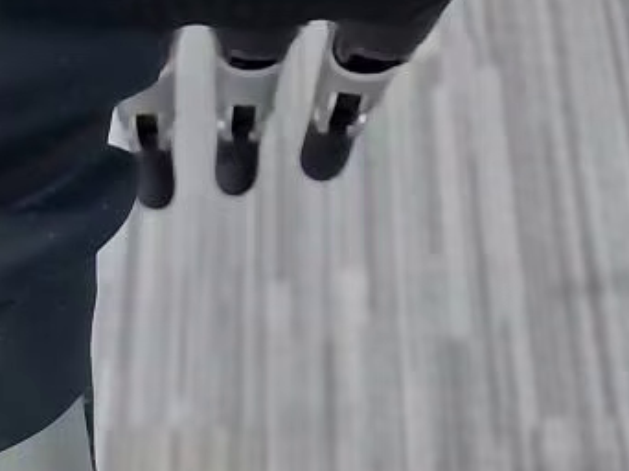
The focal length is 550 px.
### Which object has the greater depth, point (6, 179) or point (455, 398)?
Point (455, 398)

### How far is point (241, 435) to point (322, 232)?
About 32.0 centimetres

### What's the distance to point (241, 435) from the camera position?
About 80.5 centimetres

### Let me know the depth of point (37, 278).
About 9.7 centimetres

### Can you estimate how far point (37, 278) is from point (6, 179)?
About 2.3 centimetres

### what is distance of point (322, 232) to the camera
About 82.0 centimetres

